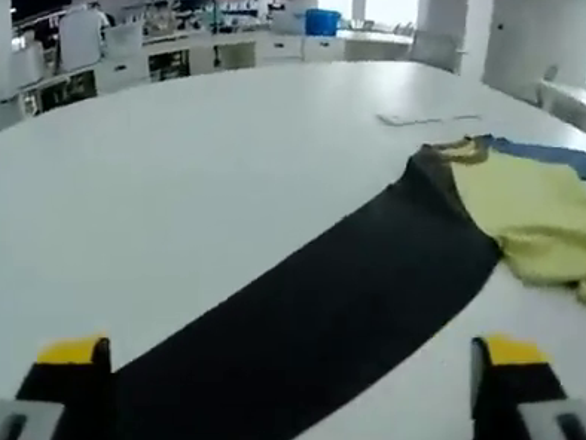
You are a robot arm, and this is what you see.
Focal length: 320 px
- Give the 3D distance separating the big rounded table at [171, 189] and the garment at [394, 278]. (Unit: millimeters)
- Approx. 245 millimeters
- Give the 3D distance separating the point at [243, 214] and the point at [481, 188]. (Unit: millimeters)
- Approx. 271 millimeters
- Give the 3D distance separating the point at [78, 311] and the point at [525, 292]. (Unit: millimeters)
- Approx. 355 millimeters
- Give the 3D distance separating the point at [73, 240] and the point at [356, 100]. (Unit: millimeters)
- Approx. 554 millimeters
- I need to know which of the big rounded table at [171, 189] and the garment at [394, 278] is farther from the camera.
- The big rounded table
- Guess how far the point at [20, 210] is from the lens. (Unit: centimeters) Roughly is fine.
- Approx. 29 centimeters
